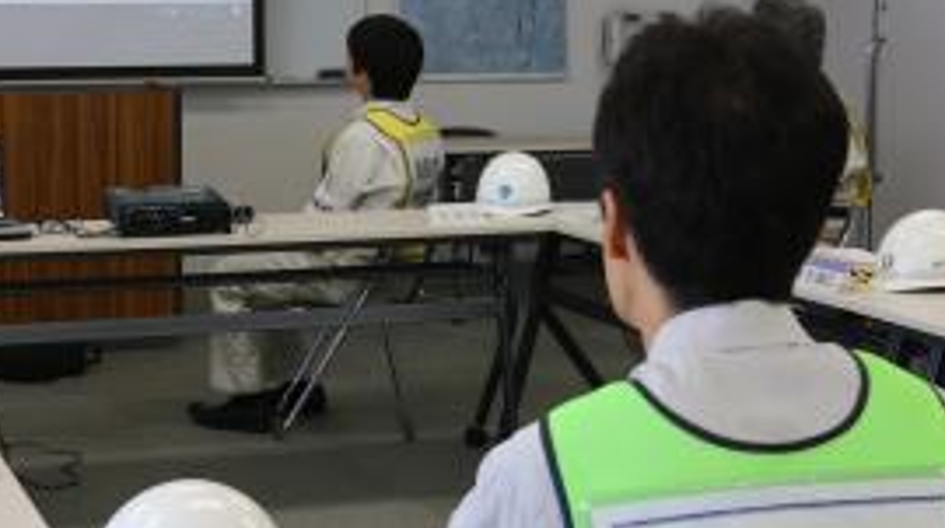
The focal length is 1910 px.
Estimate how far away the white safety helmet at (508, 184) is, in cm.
569.9
